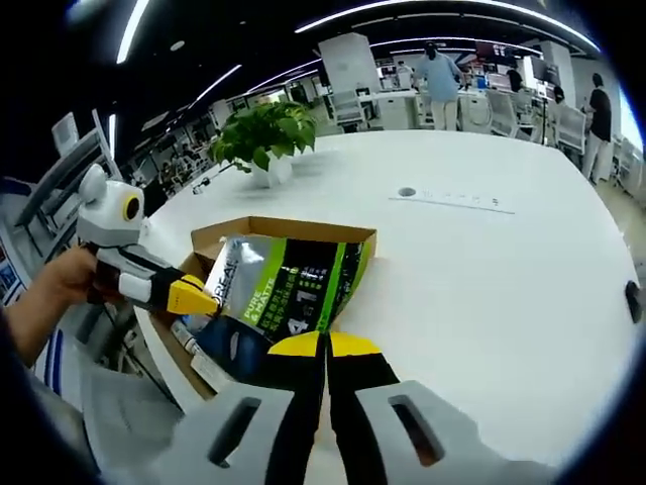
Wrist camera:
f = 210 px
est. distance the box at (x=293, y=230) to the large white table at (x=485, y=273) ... 34.2 centimetres
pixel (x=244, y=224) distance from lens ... 45.8 centimetres
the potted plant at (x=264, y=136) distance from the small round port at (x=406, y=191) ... 43.5 centimetres
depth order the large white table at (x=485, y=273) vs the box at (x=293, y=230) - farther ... the box
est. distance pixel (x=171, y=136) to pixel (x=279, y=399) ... 716.4 centimetres
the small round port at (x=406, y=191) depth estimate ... 46.1 centimetres
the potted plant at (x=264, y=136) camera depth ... 57.5 centimetres
